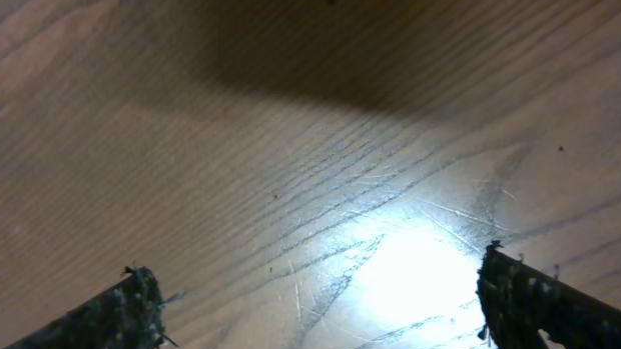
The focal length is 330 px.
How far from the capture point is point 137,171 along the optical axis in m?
0.185

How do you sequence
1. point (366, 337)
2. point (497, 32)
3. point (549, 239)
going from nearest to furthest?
1. point (497, 32)
2. point (549, 239)
3. point (366, 337)

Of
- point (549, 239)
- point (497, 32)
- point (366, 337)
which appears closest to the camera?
point (497, 32)

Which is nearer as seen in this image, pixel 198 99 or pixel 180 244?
pixel 198 99

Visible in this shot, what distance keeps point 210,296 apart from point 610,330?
0.190m

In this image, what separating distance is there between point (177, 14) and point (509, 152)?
0.593 feet

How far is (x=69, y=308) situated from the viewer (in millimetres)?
214

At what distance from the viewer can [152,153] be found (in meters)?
0.181

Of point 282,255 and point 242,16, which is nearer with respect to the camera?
point 242,16

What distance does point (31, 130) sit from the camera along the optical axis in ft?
0.605

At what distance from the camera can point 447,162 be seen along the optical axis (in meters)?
0.167

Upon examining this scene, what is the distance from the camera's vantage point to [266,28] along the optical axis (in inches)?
6.27

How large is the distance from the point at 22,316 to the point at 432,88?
11.67 inches

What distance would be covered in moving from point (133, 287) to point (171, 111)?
0.374 feet

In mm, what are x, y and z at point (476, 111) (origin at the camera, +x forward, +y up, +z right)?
(160, 31, 82)

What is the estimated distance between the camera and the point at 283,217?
18.3cm

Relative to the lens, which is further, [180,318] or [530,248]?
[180,318]

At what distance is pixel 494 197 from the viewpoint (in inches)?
6.66

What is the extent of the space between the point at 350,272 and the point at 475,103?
112 mm

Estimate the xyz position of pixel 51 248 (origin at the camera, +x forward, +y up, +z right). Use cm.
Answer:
(20.3, -4.7, -16.4)

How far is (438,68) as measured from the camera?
156mm

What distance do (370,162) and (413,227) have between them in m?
0.044

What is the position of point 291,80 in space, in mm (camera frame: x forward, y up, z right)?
(164, 48, -9)
